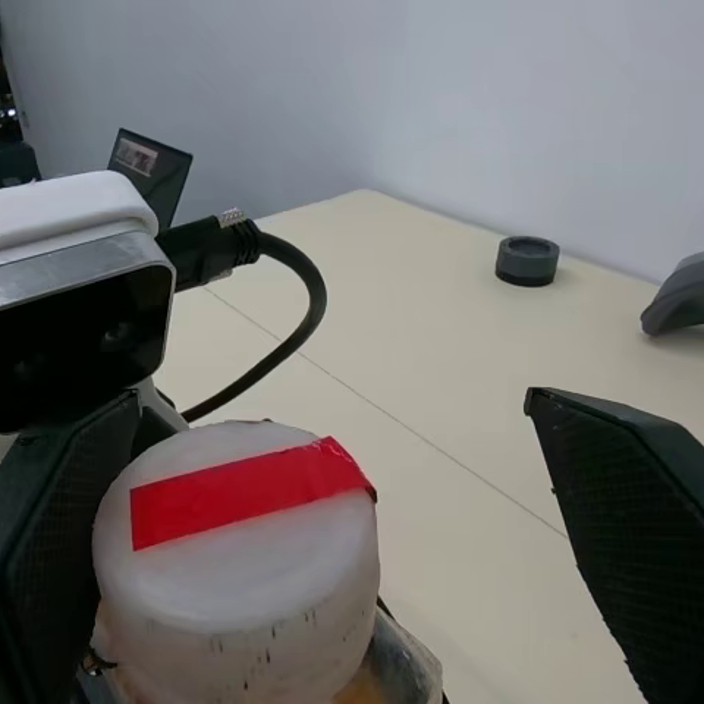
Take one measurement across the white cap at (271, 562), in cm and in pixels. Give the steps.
Physical span ≈ 3.9 cm
Edges: (94, 562), (379, 562)
Span in pixels = 379 − 94 = 285 px
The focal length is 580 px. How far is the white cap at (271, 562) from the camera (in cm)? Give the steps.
Distance from the camera = focal length × physical span / span in pixels = 580 × 3.9 / 285 = 7.9 cm
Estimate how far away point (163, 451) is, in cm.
9.4
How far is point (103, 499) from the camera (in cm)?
8.5
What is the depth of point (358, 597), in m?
0.078
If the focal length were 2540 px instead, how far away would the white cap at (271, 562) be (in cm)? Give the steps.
Distance from the camera = focal length × physical span / span in pixels = 2540 × 3.9 / 285 = 34.8 cm
